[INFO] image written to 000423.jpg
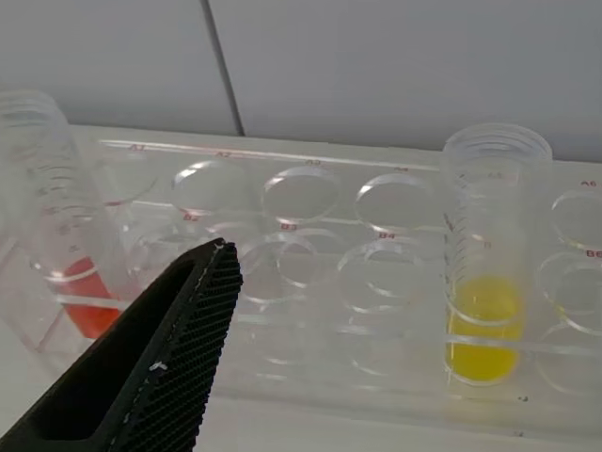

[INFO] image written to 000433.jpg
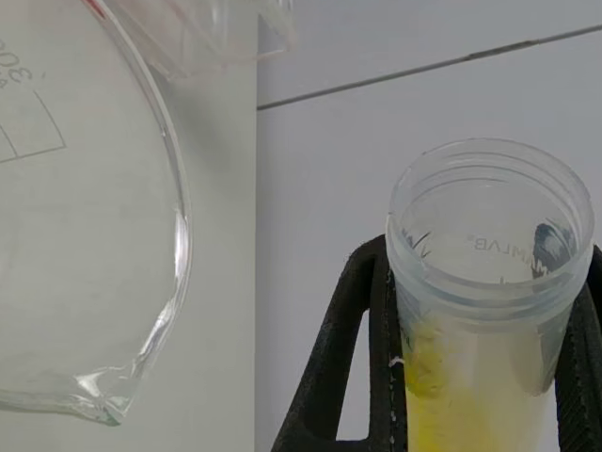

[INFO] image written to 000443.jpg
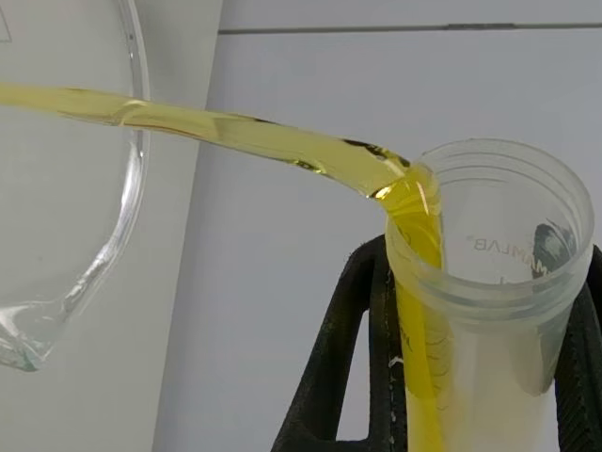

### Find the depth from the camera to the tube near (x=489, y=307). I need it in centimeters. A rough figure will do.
8 centimeters

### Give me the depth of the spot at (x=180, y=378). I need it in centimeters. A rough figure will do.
37 centimeters

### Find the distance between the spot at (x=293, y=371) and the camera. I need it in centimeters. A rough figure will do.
35 centimeters

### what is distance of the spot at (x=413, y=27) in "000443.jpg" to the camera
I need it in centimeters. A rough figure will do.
41 centimeters

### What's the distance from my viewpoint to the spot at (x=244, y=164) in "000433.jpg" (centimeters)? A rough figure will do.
42 centimeters

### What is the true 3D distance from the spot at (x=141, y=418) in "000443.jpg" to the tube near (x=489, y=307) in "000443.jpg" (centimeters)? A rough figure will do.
29 centimeters

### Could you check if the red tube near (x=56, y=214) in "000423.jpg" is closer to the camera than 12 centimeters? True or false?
False

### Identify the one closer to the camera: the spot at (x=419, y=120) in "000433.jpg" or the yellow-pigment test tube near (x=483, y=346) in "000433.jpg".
The yellow-pigment test tube near (x=483, y=346) in "000433.jpg"

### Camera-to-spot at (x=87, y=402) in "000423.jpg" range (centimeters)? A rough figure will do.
9 centimeters

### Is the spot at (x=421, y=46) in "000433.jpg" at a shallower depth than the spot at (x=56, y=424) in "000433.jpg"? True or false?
False

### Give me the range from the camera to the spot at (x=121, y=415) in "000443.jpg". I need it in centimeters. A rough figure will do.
32 centimeters

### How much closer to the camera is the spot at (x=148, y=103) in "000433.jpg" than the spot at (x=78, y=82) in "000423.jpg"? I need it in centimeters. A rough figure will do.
7 centimeters

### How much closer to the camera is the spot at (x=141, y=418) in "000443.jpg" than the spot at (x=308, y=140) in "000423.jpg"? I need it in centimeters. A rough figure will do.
6 centimeters

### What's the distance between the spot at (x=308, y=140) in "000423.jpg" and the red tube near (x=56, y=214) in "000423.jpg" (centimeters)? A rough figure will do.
20 centimeters

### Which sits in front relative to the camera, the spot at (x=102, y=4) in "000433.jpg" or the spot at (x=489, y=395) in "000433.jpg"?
The spot at (x=489, y=395) in "000433.jpg"

